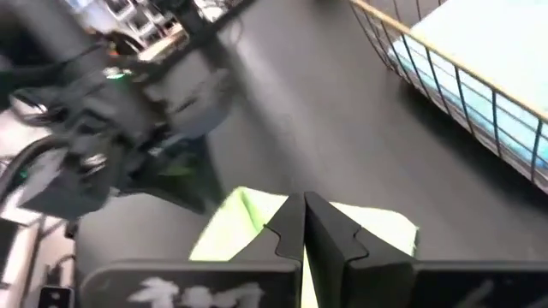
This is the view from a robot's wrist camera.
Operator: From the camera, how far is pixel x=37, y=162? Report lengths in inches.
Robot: 6.3 inches
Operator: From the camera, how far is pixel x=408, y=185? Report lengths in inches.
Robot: 10.2 inches
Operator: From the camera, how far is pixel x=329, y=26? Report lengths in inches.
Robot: 17.4 inches
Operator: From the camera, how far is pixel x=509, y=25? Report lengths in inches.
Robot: 9.0 inches
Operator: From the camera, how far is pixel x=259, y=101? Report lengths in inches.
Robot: 16.7 inches
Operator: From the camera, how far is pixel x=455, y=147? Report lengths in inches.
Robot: 10.1 inches
